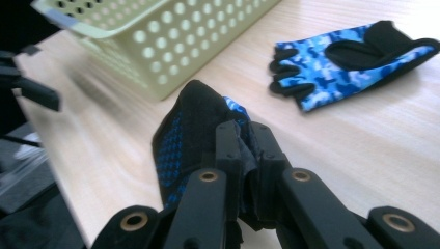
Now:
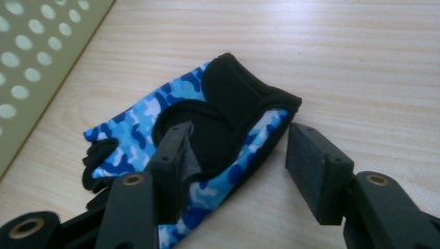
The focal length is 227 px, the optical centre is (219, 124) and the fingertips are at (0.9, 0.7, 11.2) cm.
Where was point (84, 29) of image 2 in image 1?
[269, 2]
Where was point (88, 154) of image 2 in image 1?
[277, 52]
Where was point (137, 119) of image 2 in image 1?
[313, 44]
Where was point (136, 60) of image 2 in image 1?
[309, 20]
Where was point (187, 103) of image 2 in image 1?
[349, 42]
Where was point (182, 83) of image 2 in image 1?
[350, 32]
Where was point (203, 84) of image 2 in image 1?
[366, 34]
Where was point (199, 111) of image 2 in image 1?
[358, 48]
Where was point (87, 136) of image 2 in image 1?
[279, 44]
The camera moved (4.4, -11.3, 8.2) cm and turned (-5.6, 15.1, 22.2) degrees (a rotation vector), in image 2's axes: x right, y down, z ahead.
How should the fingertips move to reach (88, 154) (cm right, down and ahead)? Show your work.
In image 1: (277, 52)
Lens distortion: small
Without the rotation = (277, 52) rotated by (5.6, -15.1, -22.2) degrees = (182, 23)
Shift in y = 23 − 154 = -131 px
Pixels from centre = 23 − 124 = -101 px
Depth = (focal length × move down − pixels from centre × move ahead) / shift = (227 × (-11.3) − (-101) × 8.2) / (-131) = (-2565.1 − (-828.2)) / (-131) = -1736.9 / (-131) = 13.3 cm
Right of the camera = (x − centre x) × depth / focal length = (88 − 219) × 13.3 / 227 = -7.7 cm
Down from the camera = (y − centre y) × depth / focal length = (154 − 124) × 13.3 / 227 = 1.8 cm
From the fingertips = (right, down, depth) − fingertips = (-7.7, 1.8, 13.3) − (0.9, 0.7, 11.2) = (-8.6, 1.1, 2.1) cm
Is that point where the fingertips would close? no
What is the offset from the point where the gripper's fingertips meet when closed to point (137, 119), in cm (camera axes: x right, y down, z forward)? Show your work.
In image 1: (313, 44)
Lens distortion: small
Without the rotation = (313, 44) rotated by (5.6, -15.1, -22.2) degrees = (212, 5)
Shift in y = 5 − 119 = -114 px
Pixels from centre = 5 − 124 = -119 px
Depth = (focal length × move down − pixels from centre × move ahead) / shift = (227 × (-11.3) − (-119) × 8.2) / (-114) = (-2565.1 − (-975.8)) / (-114) = -1589.3 / (-114) = 13.9 cm
Right of the camera = (x − centre x) × depth / focal length = (137 − 219) × 13.9 / 227 = -5.0 cm
Down from the camera = (y − centre y) × depth / focal length = (119 − 124) × 13.9 / 227 = -0.3 cm
From the fingertips = (right, down, depth) − fingertips = (-5.0, -0.3, 13.9) − (0.9, 0.7, 11.2) = (-5.9, -1.0, 2.7) cm
Is that point where the fingertips would close? no
